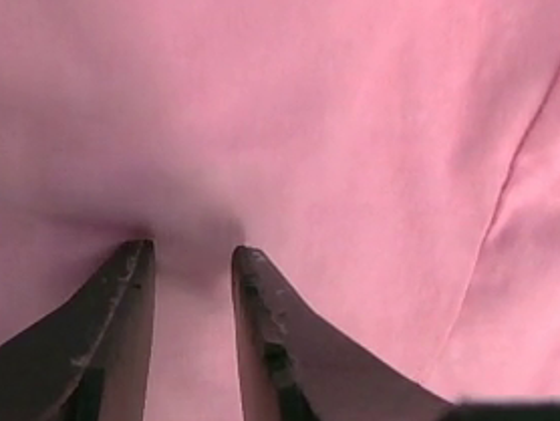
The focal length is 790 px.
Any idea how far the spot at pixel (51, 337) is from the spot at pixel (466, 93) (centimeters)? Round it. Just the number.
13

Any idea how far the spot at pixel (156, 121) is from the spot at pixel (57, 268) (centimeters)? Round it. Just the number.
3

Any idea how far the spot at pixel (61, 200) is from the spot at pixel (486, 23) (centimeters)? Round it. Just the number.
11

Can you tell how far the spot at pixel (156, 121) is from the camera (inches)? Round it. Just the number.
6

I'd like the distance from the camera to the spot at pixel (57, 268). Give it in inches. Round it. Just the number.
6

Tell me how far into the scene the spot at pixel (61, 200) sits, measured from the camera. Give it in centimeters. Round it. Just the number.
14

